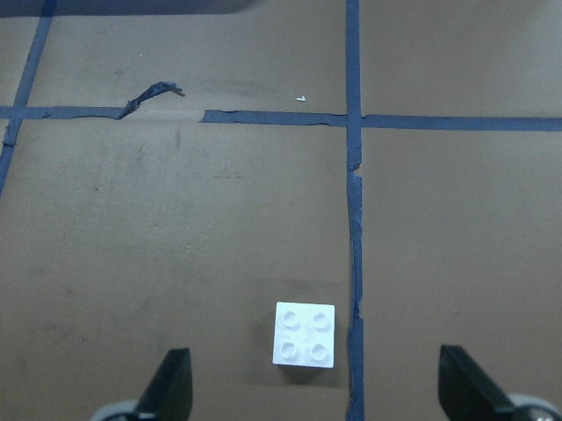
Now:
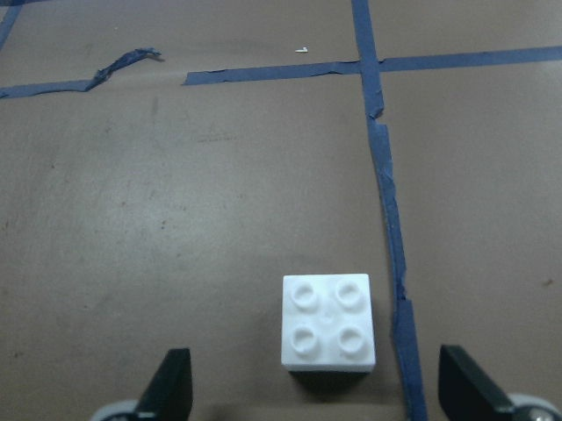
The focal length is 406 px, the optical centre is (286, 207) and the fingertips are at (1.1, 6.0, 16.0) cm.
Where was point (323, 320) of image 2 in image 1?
[301, 336]
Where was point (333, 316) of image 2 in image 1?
[308, 334]
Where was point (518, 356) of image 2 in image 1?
[428, 362]
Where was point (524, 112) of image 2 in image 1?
[468, 175]
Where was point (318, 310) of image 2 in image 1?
[298, 328]
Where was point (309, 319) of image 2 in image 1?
[292, 335]
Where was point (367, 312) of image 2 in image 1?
[331, 332]
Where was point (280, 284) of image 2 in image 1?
[273, 303]
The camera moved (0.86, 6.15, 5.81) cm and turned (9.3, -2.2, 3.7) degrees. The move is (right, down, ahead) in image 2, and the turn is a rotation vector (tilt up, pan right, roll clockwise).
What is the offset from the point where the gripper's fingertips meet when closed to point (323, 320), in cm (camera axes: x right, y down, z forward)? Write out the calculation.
In image 1: (301, 336)
Lens distortion: small
Corrected for the turn = (301, 336) rotated by (-9.3, 2.2, -3.7) degrees = (329, 412)
Shift in y = 412 - 320 = 92 px
Pixels from centre = 412 - 207 = 205 px
Depth = (focal length * move down - pixels from centre * move ahead) / shift = (406 * 6.15 - 205 * 5.81) / 92 = (2496.9 - 1191.05) / 92 = 1305.85 / 92 = 14.2 cm
Right of the camera = (x - centre x) * depth / focal length = (323 - 286) * 14.2 / 406 = 1.3 cm
Down from the camera = (y - centre y) * depth / focal length = (320 - 207) * 14.2 / 406 = 4.0 cm
Offset = (right, down, depth) - fingertips = (1.3, 4.0, 14.2) - (1.1, 6.0, 16.0) = (0.2, -2.0, -1.8) cm
Would closing now pinch that exact spot? no
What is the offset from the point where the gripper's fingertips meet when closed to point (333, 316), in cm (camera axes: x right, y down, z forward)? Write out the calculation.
In image 1: (308, 334)
Lens distortion: small
Corrected for the turn = (308, 334) rotated by (-9.3, 2.2, -3.7) degrees = (337, 409)
Shift in y = 409 - 316 = 93 px
Pixels from centre = 409 - 207 = 202 px
Depth = (focal length * move down - pixels from centre * move ahead) / shift = (406 * 6.15 - 202 * 5.81) / 93 = (2496.9 - 1173.62) / 93 = 1323.28 / 93 = 14.2 cm
Right of the camera = (x - centre x) * depth / focal length = (333 - 286) * 14.2 / 406 = 1.6 cm
Down from the camera = (y - centre y) * depth / focal length = (316 - 207) * 14.2 / 406 = 3.8 cm
Offset = (right, down, depth) - fingertips = (1.6, 3.8, 14.2) - (1.1, 6.0, 16.0) = (0.5, -2.2, -1.8) cm
Would closing now pinch that exact spot? no
